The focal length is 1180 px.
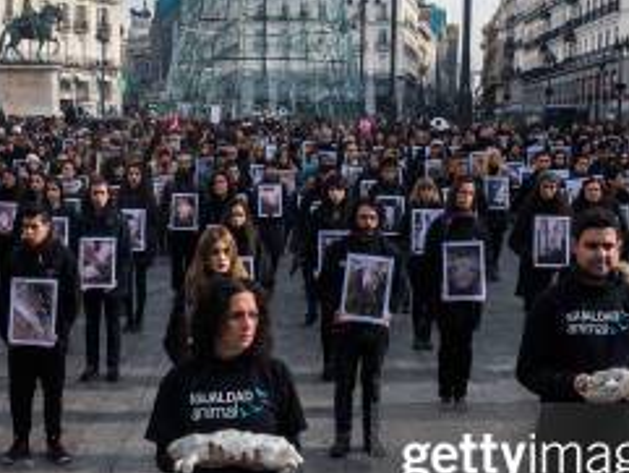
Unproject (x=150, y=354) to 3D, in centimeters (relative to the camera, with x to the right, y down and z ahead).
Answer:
(-163, 116, 1155)

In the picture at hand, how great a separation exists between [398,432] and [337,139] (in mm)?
17599

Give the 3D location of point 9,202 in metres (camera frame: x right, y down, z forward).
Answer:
(-3.61, -0.40, 13.72)

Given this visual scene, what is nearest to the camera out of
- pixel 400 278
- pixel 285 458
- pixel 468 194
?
pixel 285 458

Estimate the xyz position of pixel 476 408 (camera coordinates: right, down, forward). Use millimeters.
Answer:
(1288, 1383, 9489)

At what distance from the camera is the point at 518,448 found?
848 centimetres

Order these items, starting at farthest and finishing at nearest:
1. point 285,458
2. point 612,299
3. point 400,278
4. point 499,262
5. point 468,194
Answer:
1. point 499,262
2. point 468,194
3. point 400,278
4. point 612,299
5. point 285,458

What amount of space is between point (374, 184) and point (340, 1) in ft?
125

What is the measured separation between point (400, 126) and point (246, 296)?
32645 mm

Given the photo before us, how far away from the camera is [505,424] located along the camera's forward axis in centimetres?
903

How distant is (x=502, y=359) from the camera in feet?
37.0

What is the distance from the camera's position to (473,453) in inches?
332

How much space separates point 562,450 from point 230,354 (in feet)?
6.24

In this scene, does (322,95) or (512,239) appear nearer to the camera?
(512,239)

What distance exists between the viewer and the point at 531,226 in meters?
11.0

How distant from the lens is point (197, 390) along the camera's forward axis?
4.00 metres

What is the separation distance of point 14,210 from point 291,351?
13.0 feet

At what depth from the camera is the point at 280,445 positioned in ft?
12.8

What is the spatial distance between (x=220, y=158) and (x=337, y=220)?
6604mm

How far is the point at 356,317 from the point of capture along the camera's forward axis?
817cm

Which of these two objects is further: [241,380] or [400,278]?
[400,278]

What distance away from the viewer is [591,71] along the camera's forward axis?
80.0m

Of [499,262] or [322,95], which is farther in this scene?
[322,95]
